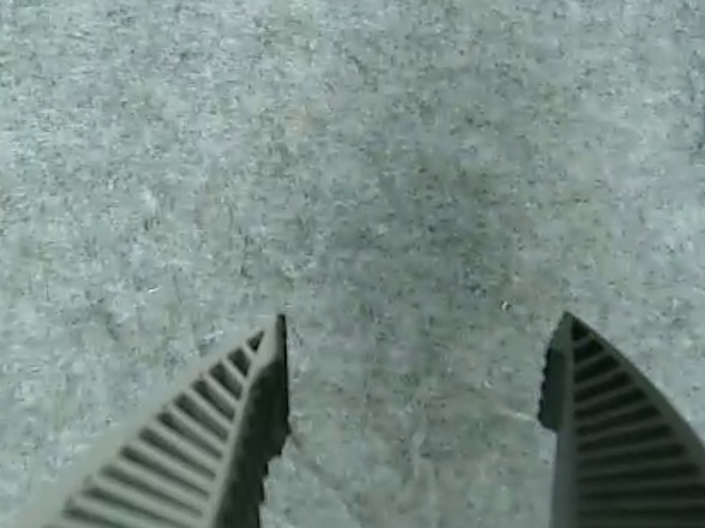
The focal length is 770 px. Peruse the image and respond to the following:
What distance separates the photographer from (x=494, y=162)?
28.5 centimetres

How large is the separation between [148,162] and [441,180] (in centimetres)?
10.5

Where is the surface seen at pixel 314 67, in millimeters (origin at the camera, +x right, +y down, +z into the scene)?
(-14, -73, 285)

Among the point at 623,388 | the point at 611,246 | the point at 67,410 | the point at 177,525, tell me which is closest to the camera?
the point at 177,525

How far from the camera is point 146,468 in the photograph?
3.71 inches

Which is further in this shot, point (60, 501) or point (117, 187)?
point (117, 187)

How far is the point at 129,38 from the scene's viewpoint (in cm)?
27.9

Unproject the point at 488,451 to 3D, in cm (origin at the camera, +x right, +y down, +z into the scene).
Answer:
(4.5, 6.3, 26.5)

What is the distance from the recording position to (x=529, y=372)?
0.891ft

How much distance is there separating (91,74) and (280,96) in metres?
0.068

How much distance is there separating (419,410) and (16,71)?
0.606 ft

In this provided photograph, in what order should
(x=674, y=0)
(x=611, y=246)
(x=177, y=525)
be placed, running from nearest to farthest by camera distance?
(x=177, y=525) < (x=611, y=246) < (x=674, y=0)

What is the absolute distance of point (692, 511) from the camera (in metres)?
0.088

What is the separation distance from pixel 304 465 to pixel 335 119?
12.2 centimetres

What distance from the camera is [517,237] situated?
28.1cm

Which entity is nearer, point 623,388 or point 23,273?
point 623,388

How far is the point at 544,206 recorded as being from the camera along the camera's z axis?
0.284 m

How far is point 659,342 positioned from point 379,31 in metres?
0.153

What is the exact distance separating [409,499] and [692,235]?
5.57 inches

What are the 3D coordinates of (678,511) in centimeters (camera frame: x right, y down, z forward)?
(3.6, 2.7, 8.8)

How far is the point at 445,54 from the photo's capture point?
0.291 m

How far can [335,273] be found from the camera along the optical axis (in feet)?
0.888

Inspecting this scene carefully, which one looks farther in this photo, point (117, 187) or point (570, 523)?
point (117, 187)
